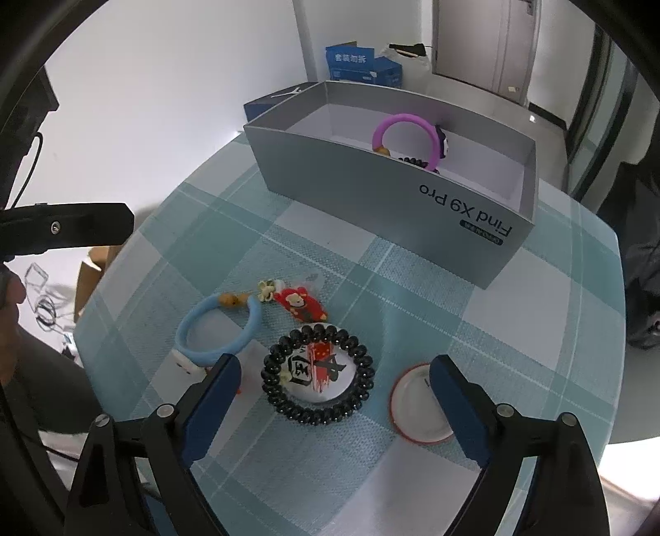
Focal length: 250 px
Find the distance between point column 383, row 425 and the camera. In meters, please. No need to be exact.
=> The depth is 0.11 meters.
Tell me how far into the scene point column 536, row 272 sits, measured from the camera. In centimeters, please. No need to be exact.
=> Roughly 13 centimeters from the viewpoint.
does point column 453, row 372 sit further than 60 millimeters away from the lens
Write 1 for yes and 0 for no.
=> 1
